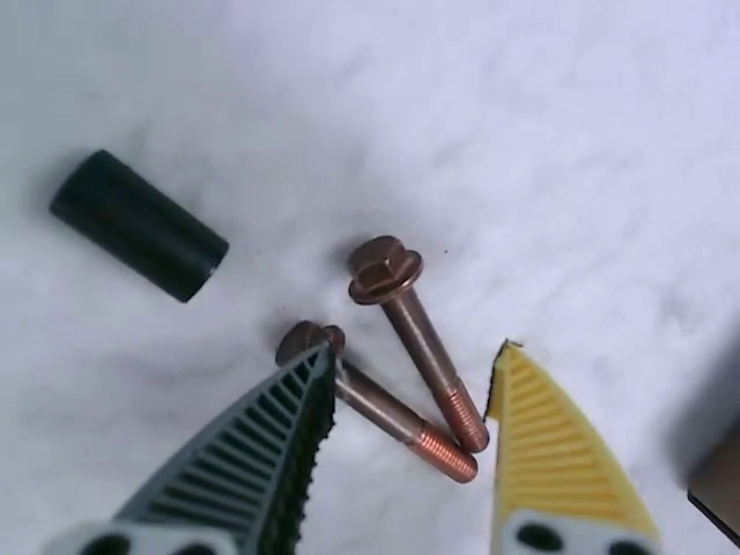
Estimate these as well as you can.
| estimated width of the loose black sleeve @ (140,226) (cm) | 1.7 |
| depth to the loose black sleeve @ (140,226) (cm) | 10.7 |
